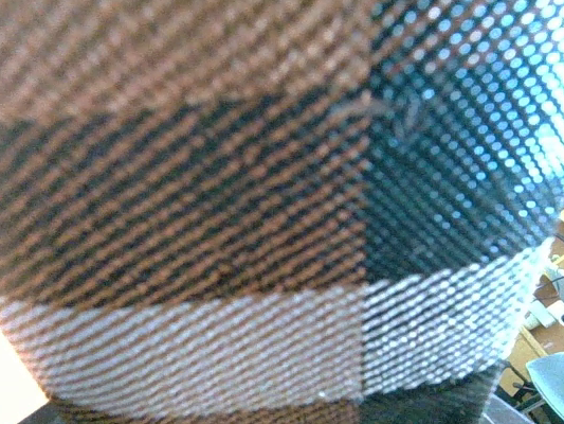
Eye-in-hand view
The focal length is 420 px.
What is the distance between the camera and the point at (311, 39)?
1. 0.04 metres
2. 0.06 metres
Answer: 1
What is the depth value of the point at (454, 266)?
1. 0.09 metres
2. 0.05 metres
3. 0.17 metres
Answer: 2
Depth reading at the point at (369, 205)?
1. 0.23 metres
2. 0.05 metres
3. 0.10 metres
Answer: 2
